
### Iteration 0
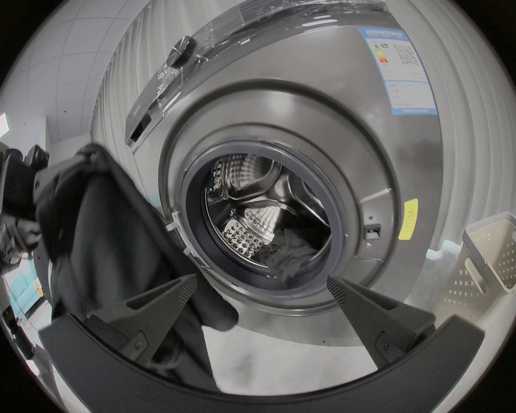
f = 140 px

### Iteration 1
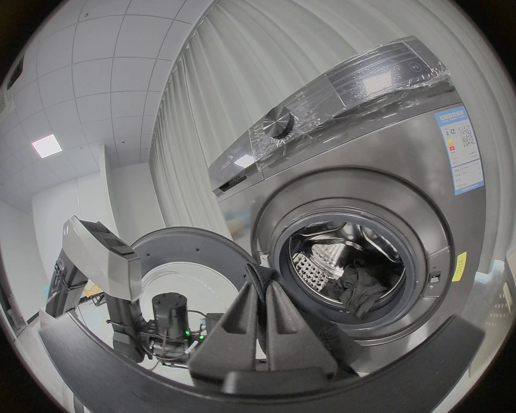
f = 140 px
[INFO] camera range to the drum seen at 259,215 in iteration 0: 0.581 m
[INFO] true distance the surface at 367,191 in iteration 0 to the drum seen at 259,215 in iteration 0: 0.465 m
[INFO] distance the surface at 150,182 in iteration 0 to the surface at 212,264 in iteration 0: 0.267 m
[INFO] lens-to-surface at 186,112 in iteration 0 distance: 0.180 m
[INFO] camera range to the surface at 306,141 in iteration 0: 0.148 m
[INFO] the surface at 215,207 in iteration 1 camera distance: 1.273 m
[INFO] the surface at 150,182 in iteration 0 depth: 0.301 m
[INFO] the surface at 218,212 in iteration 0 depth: 0.494 m
